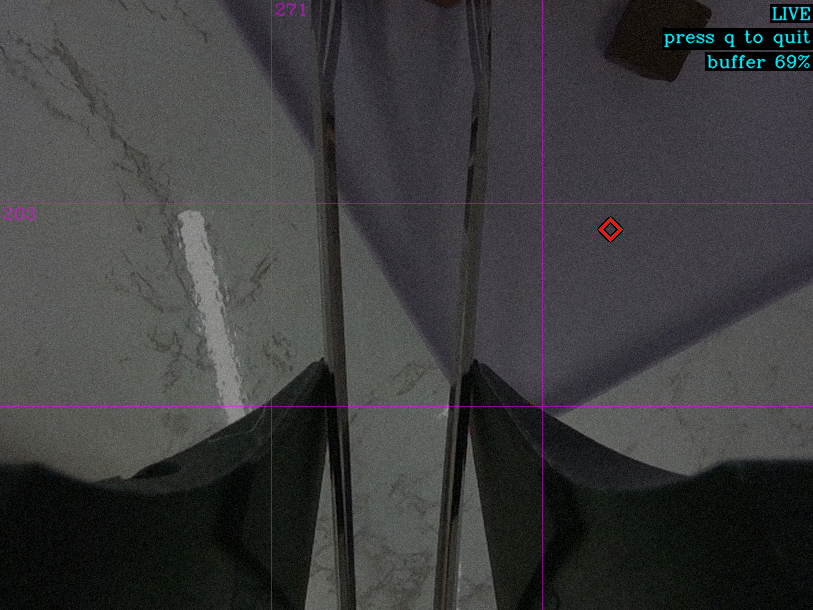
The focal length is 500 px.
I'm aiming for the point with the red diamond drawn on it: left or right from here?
In the photo, the point with the red diamond drawn on it is found to the right of the gripper.
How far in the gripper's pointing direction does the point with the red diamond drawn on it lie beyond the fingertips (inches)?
The forward offset of the point with the red diamond drawn on it from the gripper's fingertips along the gripper's axis is 3.3 inches.
